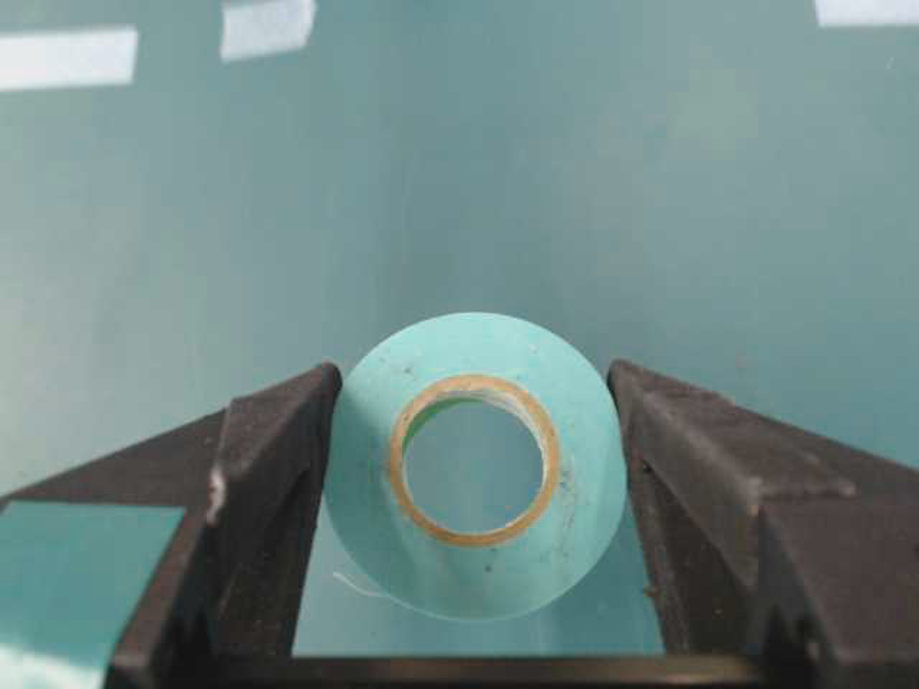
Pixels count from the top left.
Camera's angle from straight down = 19 deg
